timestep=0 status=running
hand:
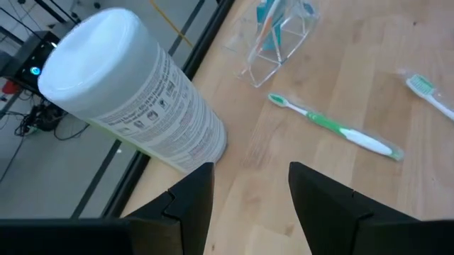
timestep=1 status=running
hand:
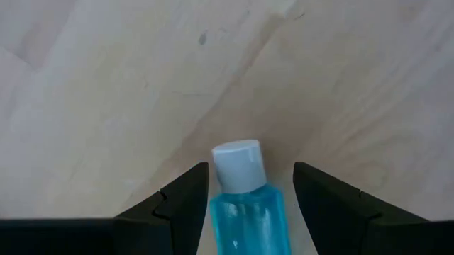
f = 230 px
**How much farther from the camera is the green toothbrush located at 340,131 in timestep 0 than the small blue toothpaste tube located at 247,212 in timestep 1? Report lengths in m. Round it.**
0.19 m

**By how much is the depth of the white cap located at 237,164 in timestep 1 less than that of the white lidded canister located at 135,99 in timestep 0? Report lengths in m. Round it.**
0.09 m

